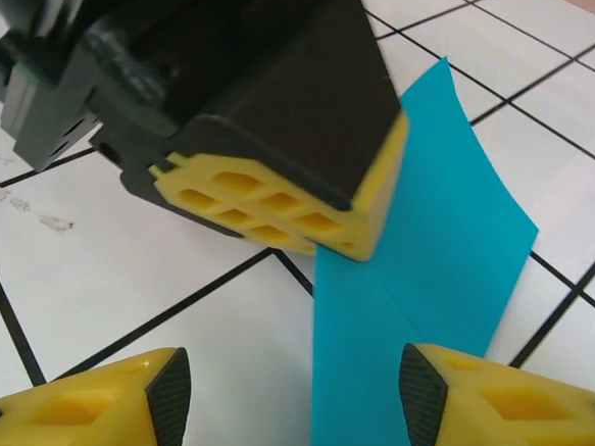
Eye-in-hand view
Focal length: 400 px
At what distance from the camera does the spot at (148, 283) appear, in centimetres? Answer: 16.3
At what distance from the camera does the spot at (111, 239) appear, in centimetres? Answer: 17.3
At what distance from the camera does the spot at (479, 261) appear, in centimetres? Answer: 18.4
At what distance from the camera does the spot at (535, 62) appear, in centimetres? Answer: 30.7
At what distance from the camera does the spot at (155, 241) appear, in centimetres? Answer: 17.5
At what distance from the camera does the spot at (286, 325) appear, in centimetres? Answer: 16.0
